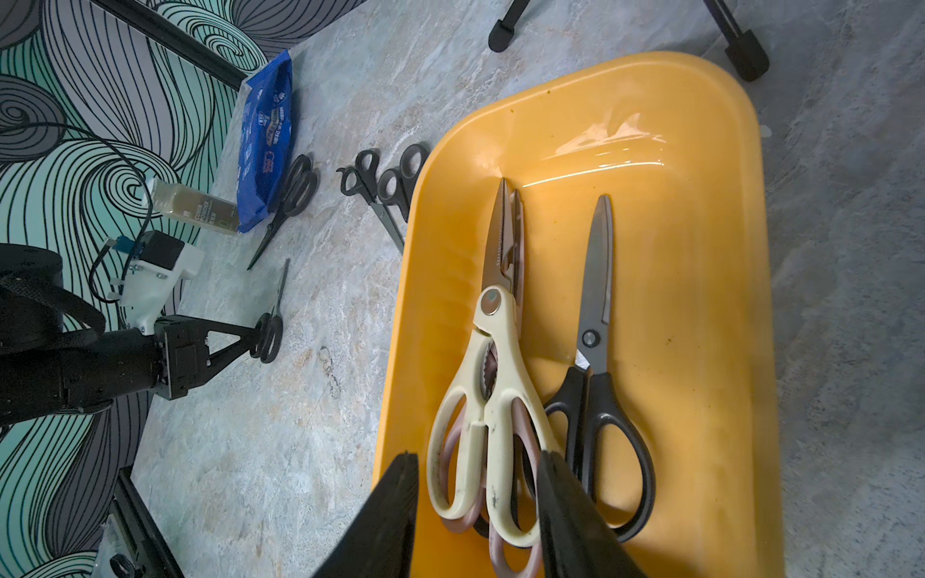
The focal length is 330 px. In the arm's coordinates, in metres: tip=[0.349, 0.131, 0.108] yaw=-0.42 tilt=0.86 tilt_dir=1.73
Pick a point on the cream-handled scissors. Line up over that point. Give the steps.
Cream-handled scissors: pixel (496, 361)
Where the gripper would land: (551, 431)
Offset right in the image ~ -0.034 m
Offset up in the image ~ 0.031 m
Image right, in the arm's axes = (cos(yaw), sin(yaw)) = (cos(-0.42), sin(-0.42)) = (0.913, -0.408)
Image up, in the arm's axes = (-sin(yaw), cos(yaw)) = (0.408, 0.913)
Move = offset right * image right + offset up * image up = -0.034 * (0.913, -0.408) + 0.031 * (0.408, 0.913) = (-0.018, 0.042) m
Target = tip + move = (0.349, 0.131) + (-0.018, 0.042) = (0.331, 0.173) m
Distance to move = sqrt((-0.018)**2 + 0.042**2) = 0.046 m
Already lined up (within 0.02 m)? 0.046 >= 0.02, so no
